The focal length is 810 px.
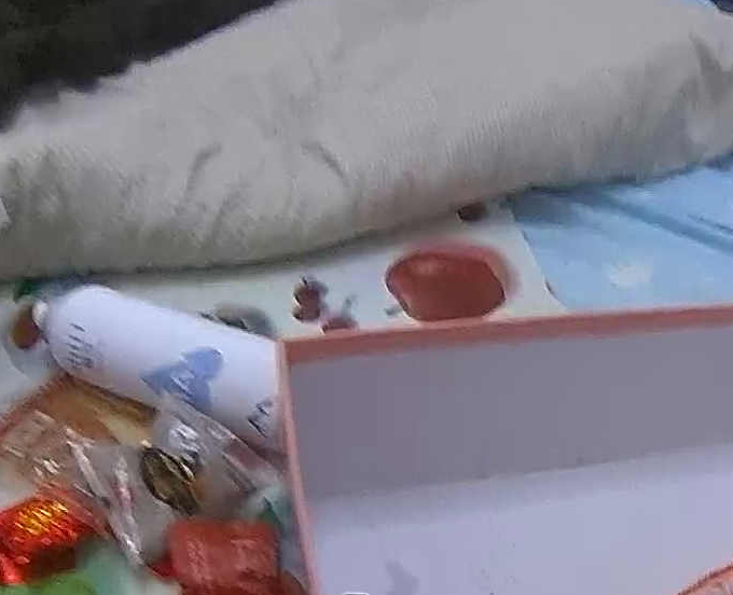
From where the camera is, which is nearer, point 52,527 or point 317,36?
point 52,527

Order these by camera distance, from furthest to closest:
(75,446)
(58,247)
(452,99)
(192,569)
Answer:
1. (452,99)
2. (58,247)
3. (75,446)
4. (192,569)

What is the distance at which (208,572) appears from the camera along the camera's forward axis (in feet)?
1.240

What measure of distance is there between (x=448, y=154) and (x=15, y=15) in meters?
0.428

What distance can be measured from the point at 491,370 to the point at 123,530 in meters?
0.204

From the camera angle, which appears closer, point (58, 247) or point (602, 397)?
point (602, 397)

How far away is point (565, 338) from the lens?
392mm

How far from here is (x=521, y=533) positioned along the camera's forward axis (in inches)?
16.62

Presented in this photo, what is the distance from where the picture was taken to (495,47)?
0.701 meters

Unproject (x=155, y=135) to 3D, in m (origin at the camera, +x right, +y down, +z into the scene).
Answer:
(-0.163, -0.124, 0.592)

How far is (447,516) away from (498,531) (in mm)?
29

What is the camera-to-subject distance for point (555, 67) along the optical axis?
66.4 cm

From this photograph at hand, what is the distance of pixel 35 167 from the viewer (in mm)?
530

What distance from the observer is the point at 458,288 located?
23.05 inches

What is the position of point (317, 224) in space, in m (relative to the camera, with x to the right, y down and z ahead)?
(-0.036, -0.052, 0.582)

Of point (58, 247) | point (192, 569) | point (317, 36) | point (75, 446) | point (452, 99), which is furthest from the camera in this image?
point (317, 36)

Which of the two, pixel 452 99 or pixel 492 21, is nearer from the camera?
pixel 452 99

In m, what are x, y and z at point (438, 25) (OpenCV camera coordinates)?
(0.058, -0.260, 0.741)

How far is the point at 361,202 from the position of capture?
0.588m

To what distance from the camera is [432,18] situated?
0.755 m

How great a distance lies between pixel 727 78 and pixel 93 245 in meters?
0.596

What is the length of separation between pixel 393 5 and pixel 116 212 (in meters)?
0.360

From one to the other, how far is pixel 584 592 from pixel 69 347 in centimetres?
33.3
